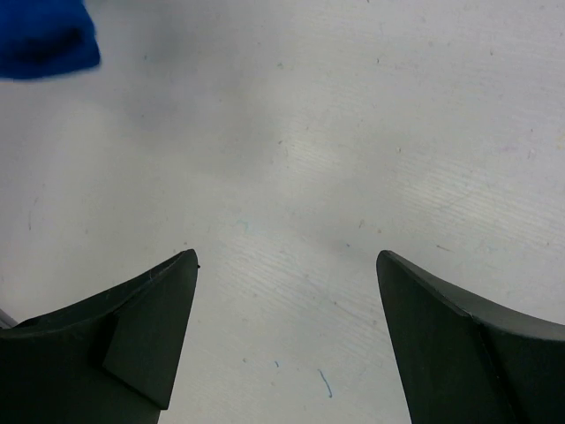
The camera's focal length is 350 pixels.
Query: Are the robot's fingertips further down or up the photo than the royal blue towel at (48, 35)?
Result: Down.
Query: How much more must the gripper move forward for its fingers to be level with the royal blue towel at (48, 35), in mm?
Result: Roughly 152 millimetres.
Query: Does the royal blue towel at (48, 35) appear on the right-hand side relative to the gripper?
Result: Nope
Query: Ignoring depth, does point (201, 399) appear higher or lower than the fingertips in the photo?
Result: Lower.
